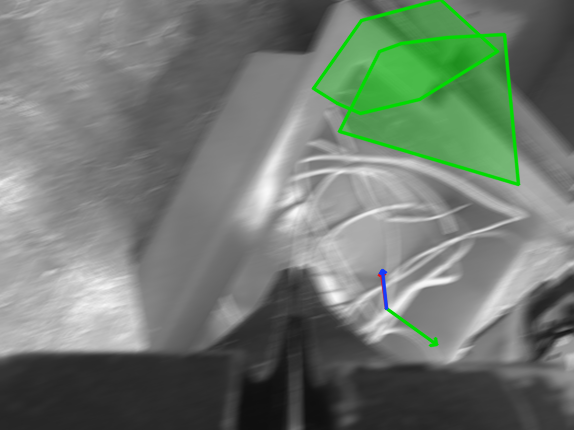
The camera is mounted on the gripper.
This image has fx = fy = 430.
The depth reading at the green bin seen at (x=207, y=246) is 104 millimetres.
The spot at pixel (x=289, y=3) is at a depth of 160 millimetres.
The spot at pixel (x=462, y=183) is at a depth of 169 millimetres.
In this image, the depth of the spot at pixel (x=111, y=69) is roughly 151 millimetres.
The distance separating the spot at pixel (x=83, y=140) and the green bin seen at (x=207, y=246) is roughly 81 millimetres.
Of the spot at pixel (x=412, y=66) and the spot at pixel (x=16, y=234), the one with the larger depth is the spot at pixel (x=16, y=234).
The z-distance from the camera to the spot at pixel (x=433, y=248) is 231 millimetres.
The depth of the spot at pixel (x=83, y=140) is 155 millimetres.
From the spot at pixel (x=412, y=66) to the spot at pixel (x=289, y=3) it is 75 millimetres.
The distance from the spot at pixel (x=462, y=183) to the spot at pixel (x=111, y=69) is 137 millimetres.
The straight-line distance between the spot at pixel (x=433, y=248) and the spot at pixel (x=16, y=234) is 192 millimetres.
